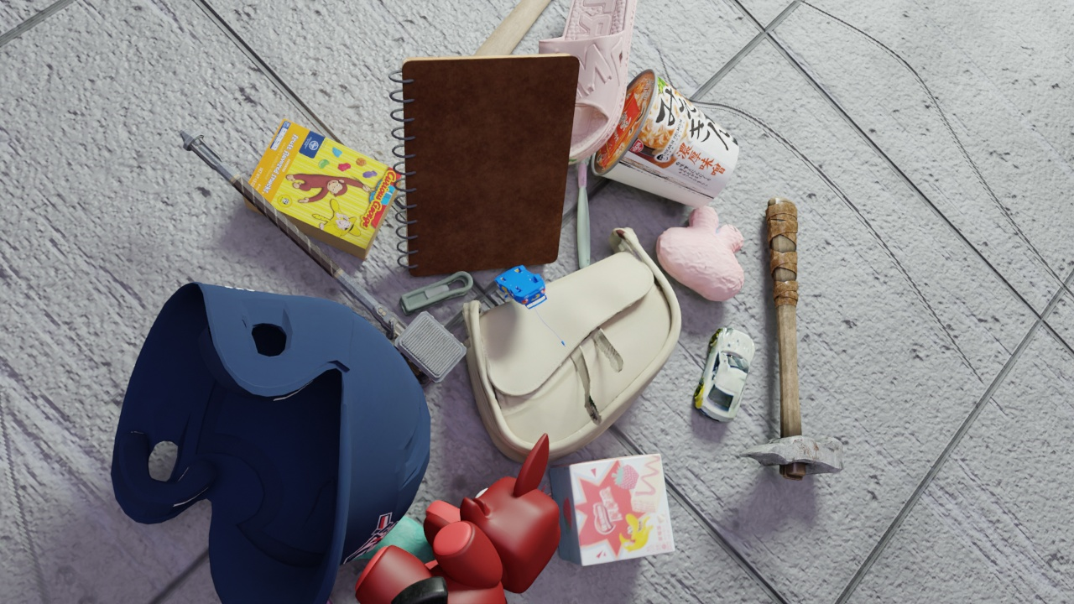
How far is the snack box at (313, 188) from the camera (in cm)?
76.7
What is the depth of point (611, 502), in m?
0.706
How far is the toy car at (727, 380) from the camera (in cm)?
83.2
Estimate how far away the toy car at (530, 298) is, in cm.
73.6
